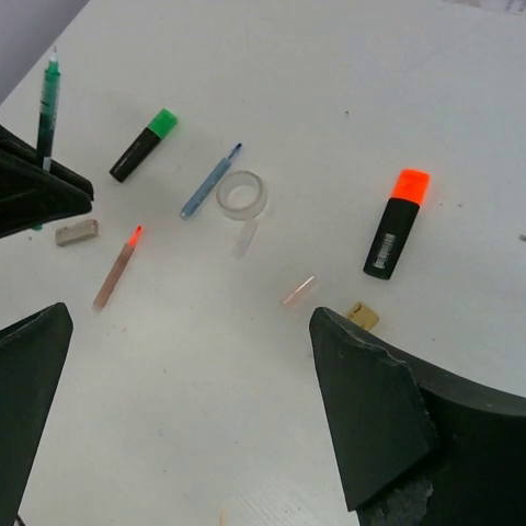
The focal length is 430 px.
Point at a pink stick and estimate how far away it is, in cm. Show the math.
Position in the image: (117, 269)
Edge pixels: (96, 309), (140, 226)
Size in pixels = sqrt((140 - 96)^2 + (309 - 226)^2) = 94 px
Physical size ≈ 10.6 cm
Depth = focal length * physical size / size in pixels = 430 * 10.6 / 94 = 48.5 cm
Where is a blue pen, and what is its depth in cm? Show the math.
Position in the image: (213, 181)
Edge pixels: (182, 217), (241, 144)
Size in pixels = sqrt((241 - 182)^2 + (217 - 144)^2) = 94 px
Physical size ≈ 10.8 cm
Depth = focal length * physical size / size in pixels = 430 * 10.8 / 94 = 49.4 cm
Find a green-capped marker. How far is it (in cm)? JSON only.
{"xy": [144, 146], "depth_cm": 52.3}
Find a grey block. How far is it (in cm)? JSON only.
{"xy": [77, 230], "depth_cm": 51.5}
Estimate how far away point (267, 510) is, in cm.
34.8
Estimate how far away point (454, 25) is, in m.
0.448
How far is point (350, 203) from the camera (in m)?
0.418
